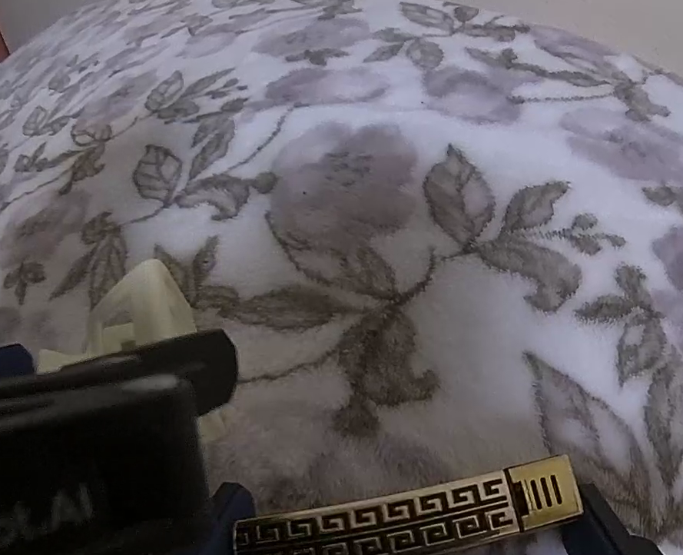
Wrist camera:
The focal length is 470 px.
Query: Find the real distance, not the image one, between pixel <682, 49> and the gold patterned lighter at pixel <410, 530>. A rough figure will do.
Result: Approximately 30 cm.
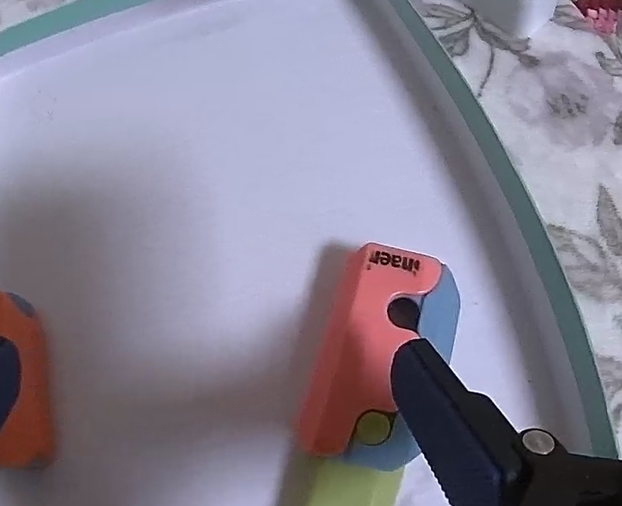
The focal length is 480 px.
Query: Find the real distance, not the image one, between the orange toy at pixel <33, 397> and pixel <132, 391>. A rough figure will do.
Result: Approximately 4 cm.
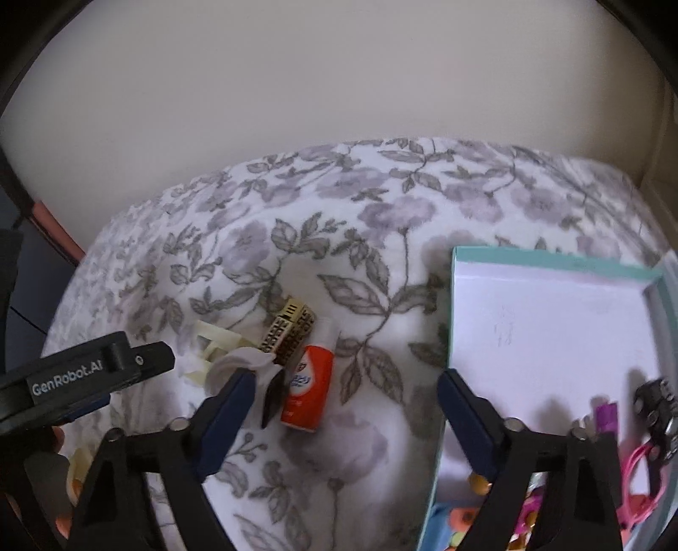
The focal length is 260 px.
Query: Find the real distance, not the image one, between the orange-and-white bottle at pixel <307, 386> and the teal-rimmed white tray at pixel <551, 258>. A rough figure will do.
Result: Approximately 18 cm.
